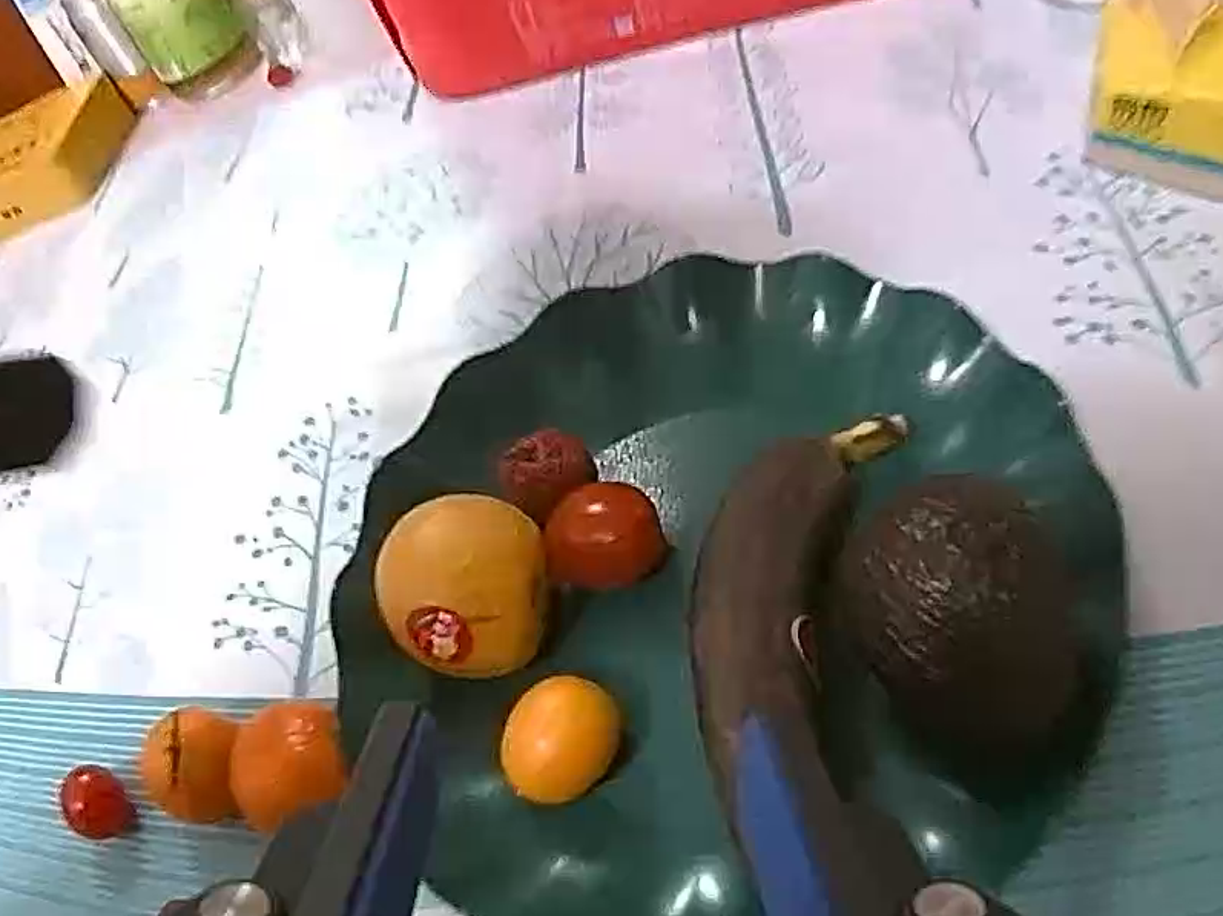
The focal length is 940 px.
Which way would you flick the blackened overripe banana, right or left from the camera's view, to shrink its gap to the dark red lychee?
left

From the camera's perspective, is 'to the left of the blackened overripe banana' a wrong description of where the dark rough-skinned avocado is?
yes

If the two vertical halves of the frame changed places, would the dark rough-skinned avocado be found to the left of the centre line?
yes

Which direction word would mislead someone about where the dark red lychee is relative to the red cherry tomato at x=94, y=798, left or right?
left

